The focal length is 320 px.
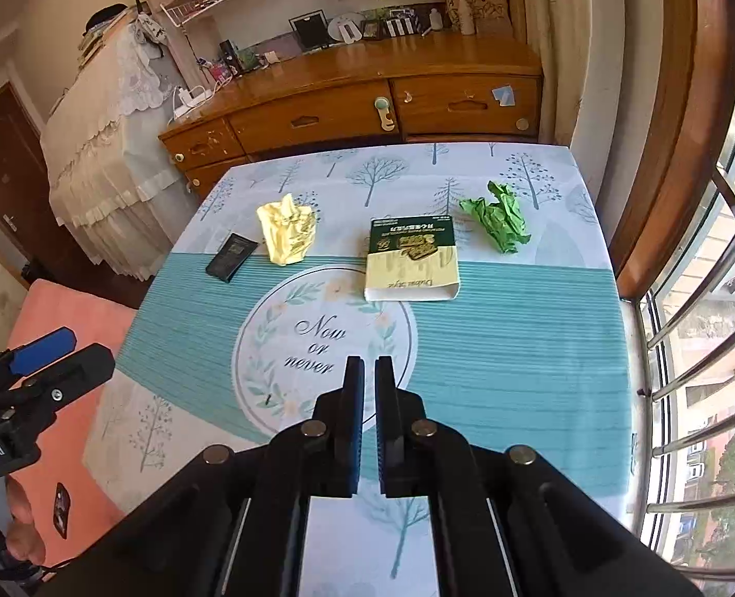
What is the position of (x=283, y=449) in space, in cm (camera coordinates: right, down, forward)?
(-2.1, 3.8, 7.2)

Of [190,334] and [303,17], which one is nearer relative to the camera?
[190,334]

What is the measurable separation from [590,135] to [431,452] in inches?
25.80

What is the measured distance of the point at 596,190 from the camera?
0.560 metres

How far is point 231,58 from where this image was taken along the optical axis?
37.58 inches

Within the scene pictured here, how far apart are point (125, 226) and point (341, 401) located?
1710 millimetres

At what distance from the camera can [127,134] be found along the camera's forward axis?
839mm

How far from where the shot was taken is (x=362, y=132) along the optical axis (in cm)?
74.2

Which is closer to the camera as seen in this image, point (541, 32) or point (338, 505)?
point (338, 505)

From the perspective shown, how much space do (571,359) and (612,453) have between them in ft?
0.333

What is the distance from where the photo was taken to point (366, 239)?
1.293 feet

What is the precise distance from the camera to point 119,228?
1.227 metres

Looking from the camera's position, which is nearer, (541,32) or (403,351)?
(403,351)

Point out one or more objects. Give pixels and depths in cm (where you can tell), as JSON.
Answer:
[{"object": "crumpled yellow wrapper", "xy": [287, 232], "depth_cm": 37.3}, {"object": "crumpled green wrapper", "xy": [498, 216], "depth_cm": 31.3}, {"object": "flat black packet", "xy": [232, 263], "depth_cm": 42.7}, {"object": "barred window", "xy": [715, 316]}]

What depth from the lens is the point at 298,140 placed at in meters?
0.808

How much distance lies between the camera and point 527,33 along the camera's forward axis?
0.546 meters

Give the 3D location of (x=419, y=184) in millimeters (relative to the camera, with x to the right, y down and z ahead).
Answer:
(73, -161, 428)

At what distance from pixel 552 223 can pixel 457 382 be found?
8.99 inches
